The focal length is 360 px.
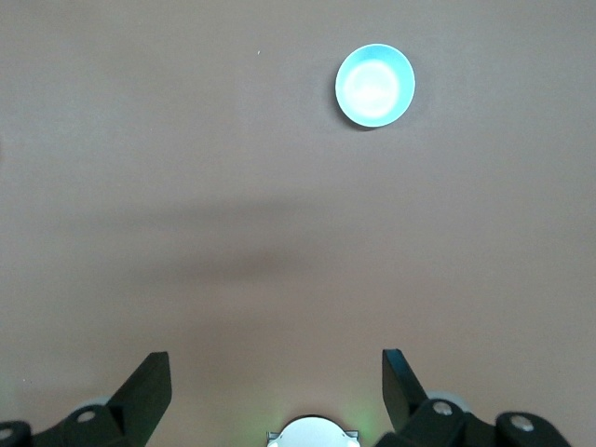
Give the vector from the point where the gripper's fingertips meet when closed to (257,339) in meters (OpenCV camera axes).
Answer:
(-0.071, 0.158, 0.521)

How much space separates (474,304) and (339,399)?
12.45 inches

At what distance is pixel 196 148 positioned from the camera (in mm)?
613

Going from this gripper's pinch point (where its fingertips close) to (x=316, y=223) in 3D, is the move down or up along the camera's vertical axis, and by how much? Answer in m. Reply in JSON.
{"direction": "up", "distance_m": 0.061}

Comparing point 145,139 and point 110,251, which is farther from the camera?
point 110,251

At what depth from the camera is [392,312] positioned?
0.661 meters

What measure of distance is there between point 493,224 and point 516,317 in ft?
0.598

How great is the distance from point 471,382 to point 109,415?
0.737m

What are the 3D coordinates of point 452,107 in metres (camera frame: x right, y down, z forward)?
(0.246, -0.190, 0.580)

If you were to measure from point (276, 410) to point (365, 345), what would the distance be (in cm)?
22.6

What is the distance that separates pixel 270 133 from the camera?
60.3cm

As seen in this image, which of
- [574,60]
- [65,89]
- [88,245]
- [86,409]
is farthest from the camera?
[88,245]

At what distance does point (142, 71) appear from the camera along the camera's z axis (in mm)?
590

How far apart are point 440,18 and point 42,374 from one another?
3.225ft

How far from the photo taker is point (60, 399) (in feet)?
2.411

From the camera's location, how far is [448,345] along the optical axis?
2.198 feet

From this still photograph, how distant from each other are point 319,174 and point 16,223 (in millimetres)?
563

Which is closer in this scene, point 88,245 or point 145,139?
point 145,139

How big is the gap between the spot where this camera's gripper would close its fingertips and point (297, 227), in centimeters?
47.4

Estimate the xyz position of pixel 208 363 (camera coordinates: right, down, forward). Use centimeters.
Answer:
(-18.0, 27.1, 70.0)

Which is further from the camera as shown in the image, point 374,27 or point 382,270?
point 382,270

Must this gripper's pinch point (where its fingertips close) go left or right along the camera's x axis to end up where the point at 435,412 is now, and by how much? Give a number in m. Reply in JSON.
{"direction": "right", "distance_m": 0.049}

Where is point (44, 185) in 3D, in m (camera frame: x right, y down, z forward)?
(-0.458, -0.070, 0.638)

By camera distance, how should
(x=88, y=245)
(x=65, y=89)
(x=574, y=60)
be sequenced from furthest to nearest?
(x=88, y=245)
(x=65, y=89)
(x=574, y=60)

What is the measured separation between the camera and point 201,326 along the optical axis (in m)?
0.684

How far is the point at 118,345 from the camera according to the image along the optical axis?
27.59 inches

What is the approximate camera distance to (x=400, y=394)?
11.9 centimetres
